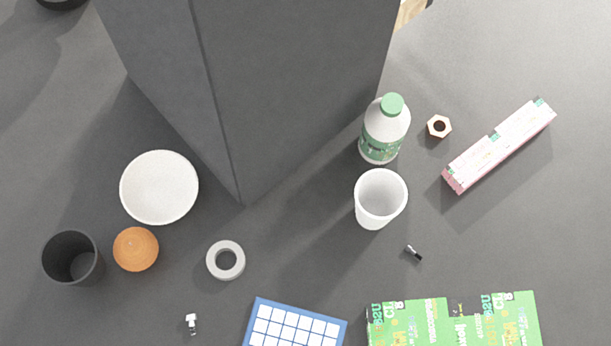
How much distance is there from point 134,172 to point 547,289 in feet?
2.006

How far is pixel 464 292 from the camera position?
1.002 m

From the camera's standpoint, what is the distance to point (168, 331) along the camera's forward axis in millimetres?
978

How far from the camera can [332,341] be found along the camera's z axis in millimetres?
961

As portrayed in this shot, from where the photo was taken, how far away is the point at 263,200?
103.8 centimetres

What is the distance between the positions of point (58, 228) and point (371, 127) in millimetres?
468

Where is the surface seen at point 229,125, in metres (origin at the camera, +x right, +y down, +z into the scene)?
(-0.078, -0.048, 0.732)

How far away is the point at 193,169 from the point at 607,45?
2.211 feet

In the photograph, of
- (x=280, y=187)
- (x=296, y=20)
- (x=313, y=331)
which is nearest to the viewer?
(x=296, y=20)

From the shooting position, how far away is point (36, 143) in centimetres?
105.9

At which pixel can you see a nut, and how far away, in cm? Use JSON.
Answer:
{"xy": [441, 122], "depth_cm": 106.9}

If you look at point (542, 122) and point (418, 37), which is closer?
point (542, 122)

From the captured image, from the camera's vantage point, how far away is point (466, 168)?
102.2 centimetres

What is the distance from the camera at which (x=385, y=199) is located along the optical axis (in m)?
1.020

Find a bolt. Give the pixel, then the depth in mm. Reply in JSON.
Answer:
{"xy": [192, 322], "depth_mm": 971}

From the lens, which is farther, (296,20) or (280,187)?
(280,187)

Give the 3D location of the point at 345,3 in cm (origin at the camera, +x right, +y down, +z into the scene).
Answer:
(3.9, -16.5, 69.8)

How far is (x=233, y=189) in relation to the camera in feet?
3.253

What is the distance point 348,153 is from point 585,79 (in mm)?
391
